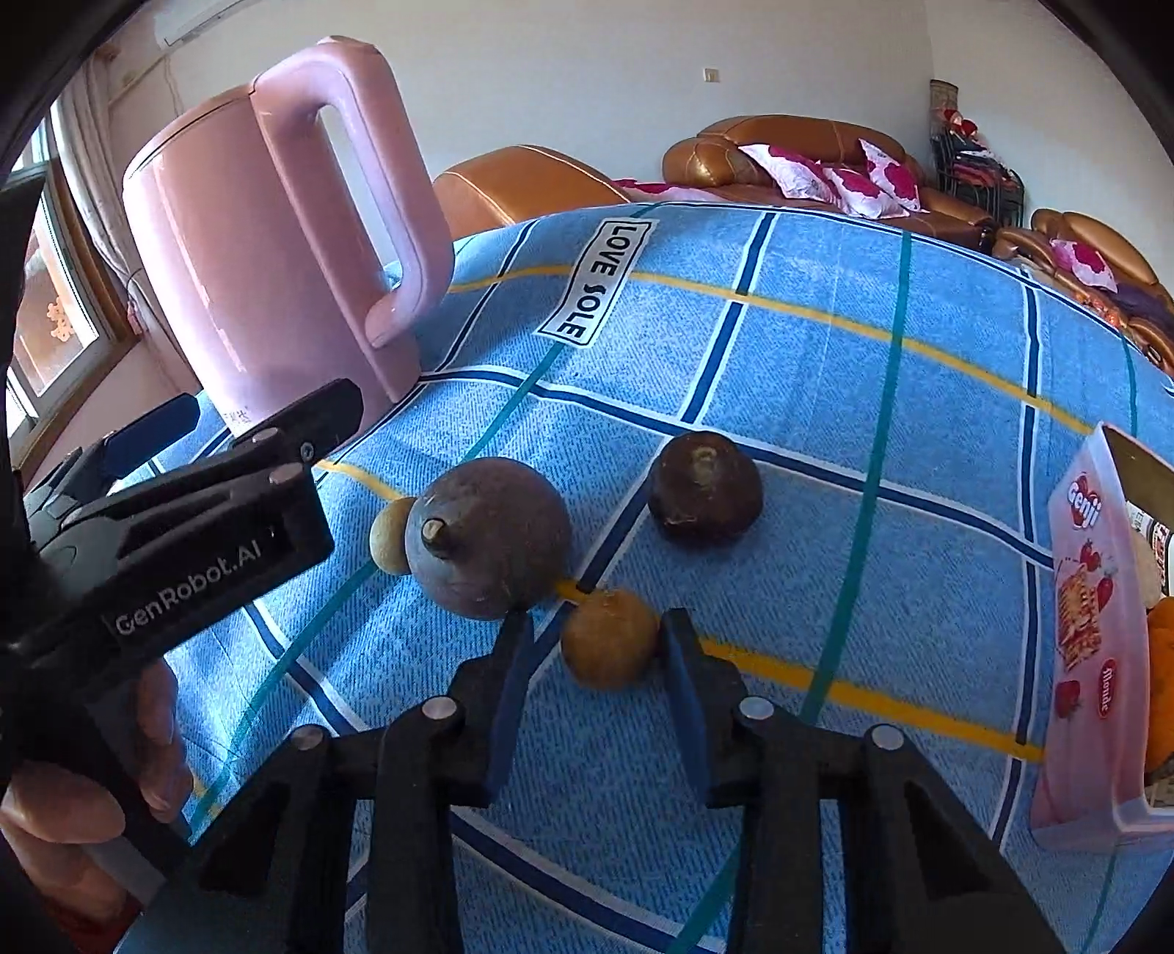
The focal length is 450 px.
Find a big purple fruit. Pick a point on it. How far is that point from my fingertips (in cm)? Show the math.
Where the fingertips would meet: pixel (595, 629), depth ≈ 12.9 cm
Big purple fruit: pixel (489, 547), depth ≈ 11.2 cm
Forward = object depth - fingertip depth = 11.2 - 12.9 = -1.7 cm
Right of the fingertips ≈ -2.7 cm
Down from the fingertips ≈ -2.6 cm
Distance = sqrt(forward^2 + right^2 + down^2) = sqrt((-1.7)^2 + (-2.7)^2 + (-2.6)^2) = 4.1 cm
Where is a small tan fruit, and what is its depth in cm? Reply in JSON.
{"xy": [610, 637], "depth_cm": 10.7}
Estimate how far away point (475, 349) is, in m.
0.240
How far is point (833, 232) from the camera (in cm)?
18.2
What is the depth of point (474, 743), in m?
0.070
